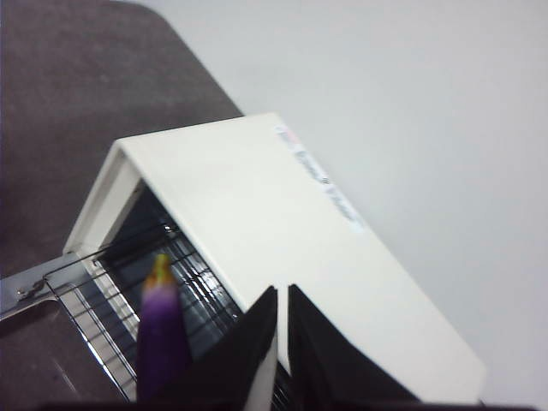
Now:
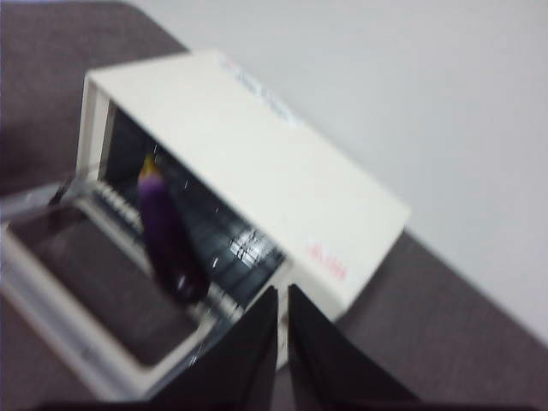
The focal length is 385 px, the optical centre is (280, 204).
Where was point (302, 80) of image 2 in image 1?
[342, 143]
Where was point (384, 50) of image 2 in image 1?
[450, 134]
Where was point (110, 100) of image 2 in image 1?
[141, 179]
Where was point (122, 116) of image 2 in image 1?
[147, 197]
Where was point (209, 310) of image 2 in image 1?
out of view
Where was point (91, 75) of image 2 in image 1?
[121, 143]
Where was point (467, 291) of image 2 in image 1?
out of view
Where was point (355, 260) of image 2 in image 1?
out of view
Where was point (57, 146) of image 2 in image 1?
[44, 192]
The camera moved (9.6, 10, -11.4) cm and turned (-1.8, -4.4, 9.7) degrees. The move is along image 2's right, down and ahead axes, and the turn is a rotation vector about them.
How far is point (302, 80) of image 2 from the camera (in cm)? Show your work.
Same point in image 1: (342, 143)
Lens distortion: small
Without the rotation = (342, 143) rotated by (1.8, 4.4, -9.7) degrees = (361, 117)
Parallax in x = 361 - 302 = 59 px
Pixels from centre = 361 - 280 = 81 px
Depth = (focal length * move right - pixels from centre * move ahead) / parallax = (385 * 9.6 - 81 * (-11.4)) / 59 = (3696 - (-923.4)) / 59 = 4619.4 / 59 = 78.3 cm
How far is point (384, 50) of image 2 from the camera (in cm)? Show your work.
Same point in image 1: (450, 134)
Lens distortion: small
Without the rotation = (450, 134) rotated by (1.8, 4.4, -9.7) degrees = (472, 87)
Parallax in x = 472 - 384 = 88 px
Pixels from centre = 472 - 280 = 192 px
Depth = (focal length * move right - pixels from centre * move ahead) / parallax = (385 * 9.6 - 192 * (-11.4)) / 88 = (3696 - (-2188.8)) / 88 = 5884.8 / 88 = 66.9 cm
